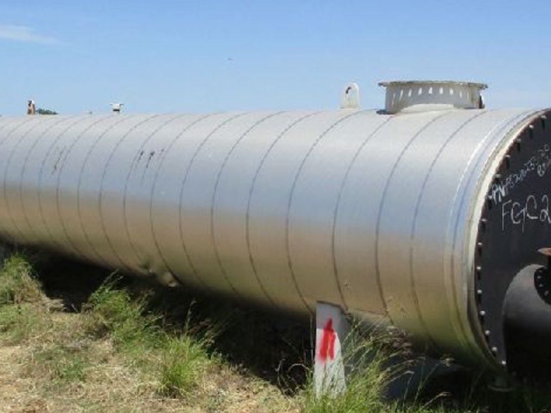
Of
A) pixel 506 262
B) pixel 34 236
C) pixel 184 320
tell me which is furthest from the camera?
pixel 34 236

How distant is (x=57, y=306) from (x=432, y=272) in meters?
5.43

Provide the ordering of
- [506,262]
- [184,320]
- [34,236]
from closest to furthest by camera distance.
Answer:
[506,262], [184,320], [34,236]

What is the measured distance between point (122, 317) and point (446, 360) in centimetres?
359

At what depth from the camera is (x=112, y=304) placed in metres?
8.24

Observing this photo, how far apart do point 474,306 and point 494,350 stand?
1.06 feet

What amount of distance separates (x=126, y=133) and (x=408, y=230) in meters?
3.92

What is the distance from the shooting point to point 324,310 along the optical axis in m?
5.96

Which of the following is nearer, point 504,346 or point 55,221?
point 504,346

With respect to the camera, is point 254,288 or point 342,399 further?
point 254,288

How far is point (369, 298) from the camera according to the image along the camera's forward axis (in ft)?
18.3

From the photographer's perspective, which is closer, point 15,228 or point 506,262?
point 506,262

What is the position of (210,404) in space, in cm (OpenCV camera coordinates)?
(-47, 143, 634)

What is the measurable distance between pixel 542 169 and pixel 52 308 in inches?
226

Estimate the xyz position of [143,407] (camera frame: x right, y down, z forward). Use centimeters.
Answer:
(-93, 142, 621)

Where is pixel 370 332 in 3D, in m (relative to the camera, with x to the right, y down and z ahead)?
(0.61, 0.81, 5.70)

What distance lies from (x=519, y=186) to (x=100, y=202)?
4158 mm

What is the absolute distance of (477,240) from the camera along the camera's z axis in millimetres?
4868

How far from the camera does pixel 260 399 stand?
254 inches

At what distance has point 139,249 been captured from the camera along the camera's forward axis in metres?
7.77

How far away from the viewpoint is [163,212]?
722cm

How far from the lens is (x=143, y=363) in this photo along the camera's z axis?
7.18 m

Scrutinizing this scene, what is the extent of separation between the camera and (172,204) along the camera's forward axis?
7.14 metres
